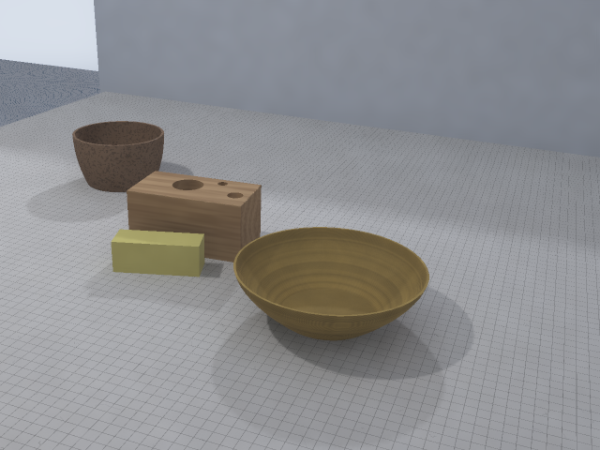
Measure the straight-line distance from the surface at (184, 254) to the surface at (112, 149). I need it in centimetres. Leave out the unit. 22.2
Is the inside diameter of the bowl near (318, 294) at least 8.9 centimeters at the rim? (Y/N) Y
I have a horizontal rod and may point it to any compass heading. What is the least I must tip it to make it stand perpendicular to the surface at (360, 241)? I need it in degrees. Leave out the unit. 28
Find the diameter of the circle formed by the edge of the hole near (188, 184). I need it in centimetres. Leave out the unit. 3.1
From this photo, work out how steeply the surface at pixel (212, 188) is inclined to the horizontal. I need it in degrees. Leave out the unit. 0
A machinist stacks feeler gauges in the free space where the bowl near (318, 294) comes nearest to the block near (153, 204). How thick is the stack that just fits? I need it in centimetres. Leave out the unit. 4.1
